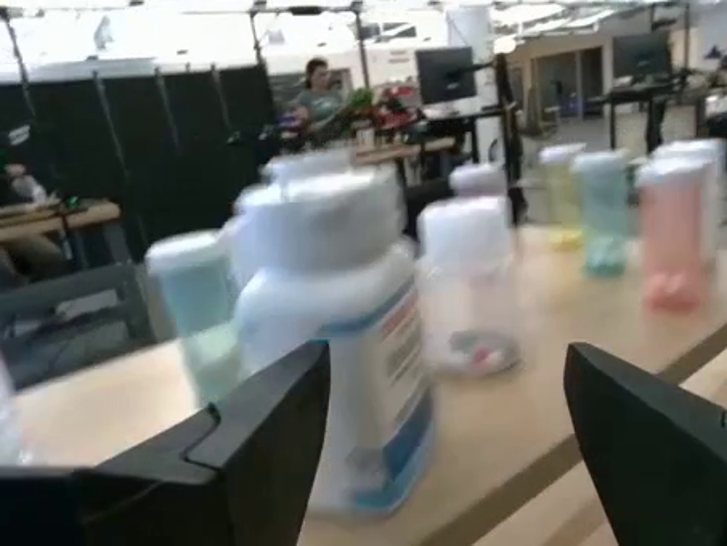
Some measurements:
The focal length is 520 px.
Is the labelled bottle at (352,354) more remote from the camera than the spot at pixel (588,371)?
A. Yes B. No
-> A.
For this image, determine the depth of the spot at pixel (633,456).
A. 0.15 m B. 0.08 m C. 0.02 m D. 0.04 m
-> B.
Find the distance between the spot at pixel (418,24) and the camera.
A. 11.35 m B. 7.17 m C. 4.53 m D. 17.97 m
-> C.
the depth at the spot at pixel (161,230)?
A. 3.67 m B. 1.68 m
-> A.
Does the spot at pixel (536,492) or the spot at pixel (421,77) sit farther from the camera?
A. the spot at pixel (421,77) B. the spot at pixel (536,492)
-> A.
